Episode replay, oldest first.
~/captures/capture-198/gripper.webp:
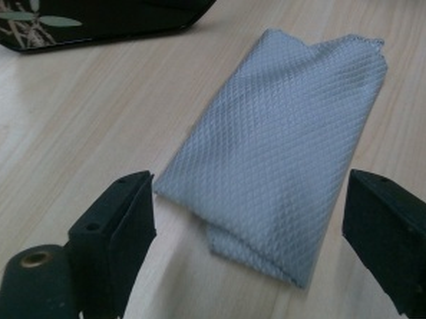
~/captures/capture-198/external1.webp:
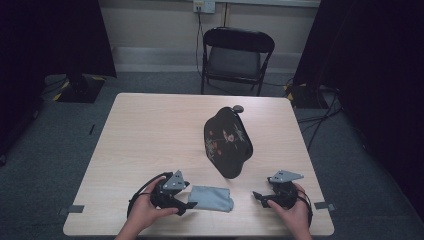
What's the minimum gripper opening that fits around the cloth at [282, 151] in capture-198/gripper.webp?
7.5 centimetres.

